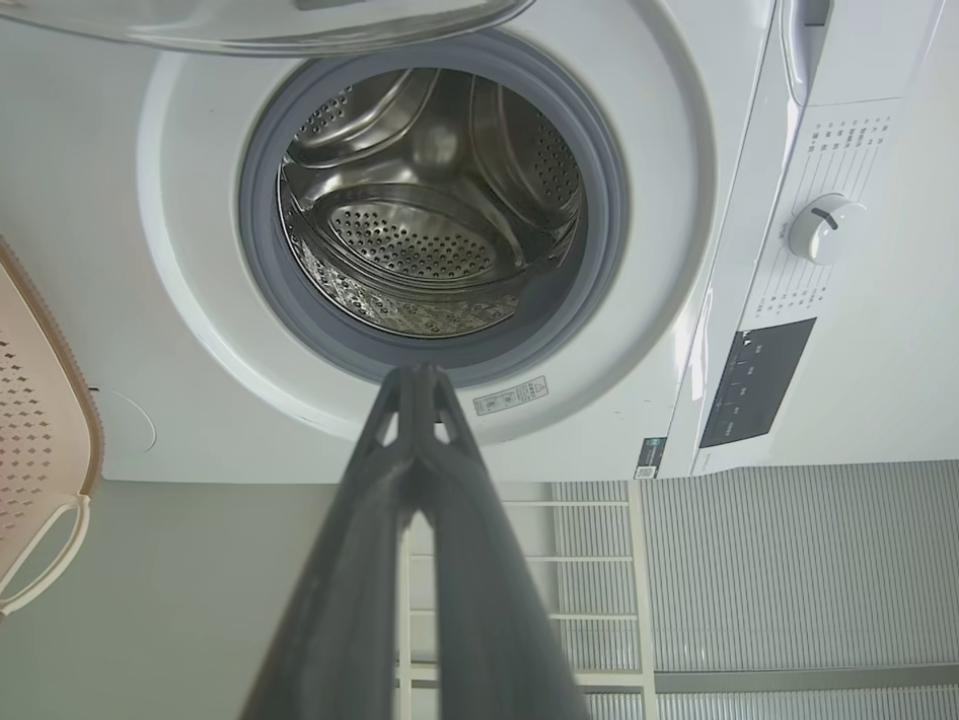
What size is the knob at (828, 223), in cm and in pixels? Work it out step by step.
True size ~ 5.7 cm
Opposite edges: (811, 260), (841, 196)
Size in pixels = sqrt((841 - 811)**2 + (260 - 196)**2) = 71 px
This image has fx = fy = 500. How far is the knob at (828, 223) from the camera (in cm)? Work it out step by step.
Depth = focal length * true size / size in pixels = 500 * 5.7 / 71 = 40.1 cm
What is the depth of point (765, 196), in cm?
39.8
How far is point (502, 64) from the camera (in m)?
0.373
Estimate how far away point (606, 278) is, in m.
0.461
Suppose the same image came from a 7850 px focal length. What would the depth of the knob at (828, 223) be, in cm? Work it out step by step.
Depth = focal length * true size / size in pixels = 7850 * 5.7 / 71 = 630.2 cm
